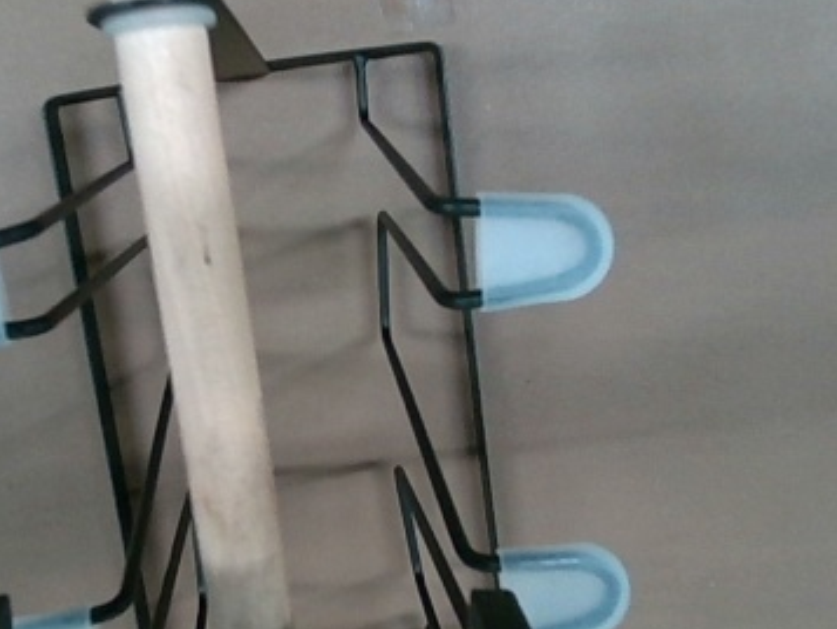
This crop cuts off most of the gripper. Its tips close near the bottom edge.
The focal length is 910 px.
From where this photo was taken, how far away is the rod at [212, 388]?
14.0 cm
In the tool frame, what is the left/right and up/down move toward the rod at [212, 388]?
0.3 cm to the left / 4.7 cm up
